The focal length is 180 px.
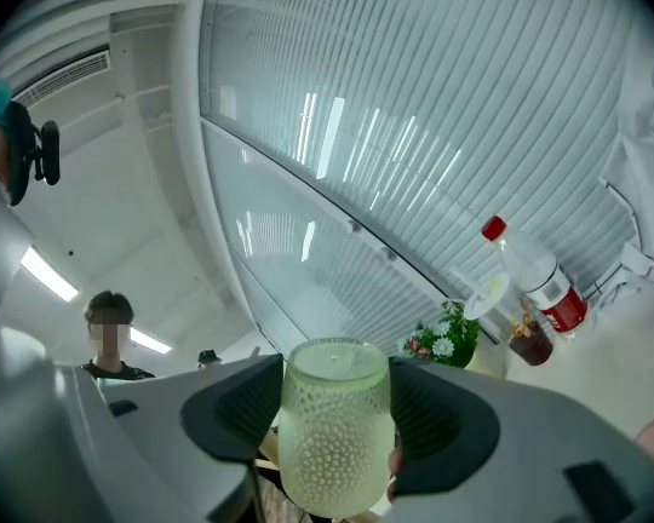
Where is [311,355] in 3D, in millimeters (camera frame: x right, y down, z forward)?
(-8, 51, 92)

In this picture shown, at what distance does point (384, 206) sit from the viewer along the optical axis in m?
0.39

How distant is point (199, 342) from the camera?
344.4 cm

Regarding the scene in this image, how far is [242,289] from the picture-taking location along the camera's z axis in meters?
2.48

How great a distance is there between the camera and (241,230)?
1179 mm

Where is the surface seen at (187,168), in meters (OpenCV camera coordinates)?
(-1.569, -1.039, 1.655)

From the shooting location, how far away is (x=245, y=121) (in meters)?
0.58

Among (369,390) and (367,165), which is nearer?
(369,390)

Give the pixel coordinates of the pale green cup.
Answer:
(333, 458)

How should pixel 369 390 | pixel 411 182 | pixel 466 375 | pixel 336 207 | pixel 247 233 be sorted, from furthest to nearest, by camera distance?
1. pixel 247 233
2. pixel 336 207
3. pixel 411 182
4. pixel 369 390
5. pixel 466 375

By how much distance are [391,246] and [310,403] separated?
1.281 feet

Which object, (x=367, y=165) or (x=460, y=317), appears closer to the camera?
(x=460, y=317)

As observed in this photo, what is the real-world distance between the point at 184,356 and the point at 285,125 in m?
4.76

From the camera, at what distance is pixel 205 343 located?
3.46m

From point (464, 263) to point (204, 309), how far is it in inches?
174.30

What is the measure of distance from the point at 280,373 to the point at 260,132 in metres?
0.72

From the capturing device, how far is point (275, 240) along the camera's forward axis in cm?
85.6

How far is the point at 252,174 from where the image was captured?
71.6 cm
